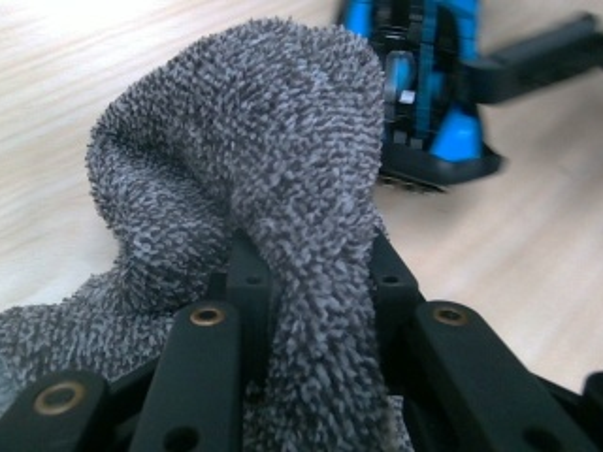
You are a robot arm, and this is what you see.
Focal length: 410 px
Q1. Which is farther away in this picture, pixel [336, 268] or pixel [398, 115]? Answer in a sentence.
A1. In this photo, of pixel [336, 268] and pixel [398, 115], the more distant one is pixel [398, 115].

Q2. i need the depth for pixel [110, 311]
Answer in a sentence.
A2. Pixel [110, 311] lies at roughly 93 millimetres from the camera.

Q3. Range to pixel [232, 53]? Answer in a sentence.
A3. Pixel [232, 53] appears at a camera distance of 85 millimetres.

Q4. Please report the distance between the lens and pixel [289, 206]. Answer in a sentence.
A4. The camera sees pixel [289, 206] at a depth of 76 millimetres.

Q5. From this vantage point, how far off is pixel [417, 277]? Answer in a sentence.
A5. Pixel [417, 277] has a depth from the camera of 169 millimetres.

Q6. Distance of pixel [110, 311] relative to pixel [417, 277]? Answer in a sentence.
A6. Pixel [417, 277] and pixel [110, 311] sit about 119 millimetres from each other.

